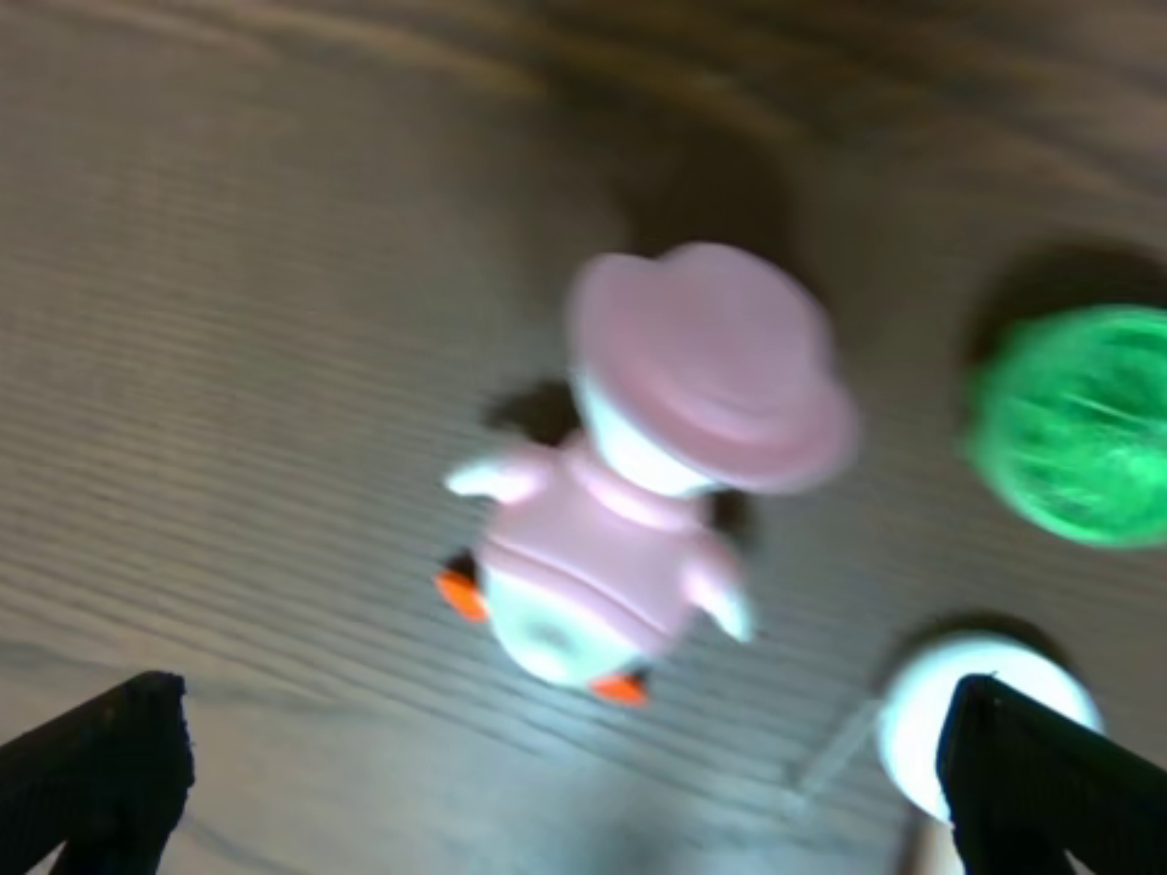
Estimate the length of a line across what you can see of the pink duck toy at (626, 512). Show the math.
True size: about 10.3 cm
Edge pixels: (525, 670), (781, 274)
Size in pixels = sqrt((781 - 525)^2 + (670 - 274)^2) = 472 px
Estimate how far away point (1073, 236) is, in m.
0.185
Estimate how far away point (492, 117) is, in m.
0.201
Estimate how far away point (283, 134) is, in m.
0.210
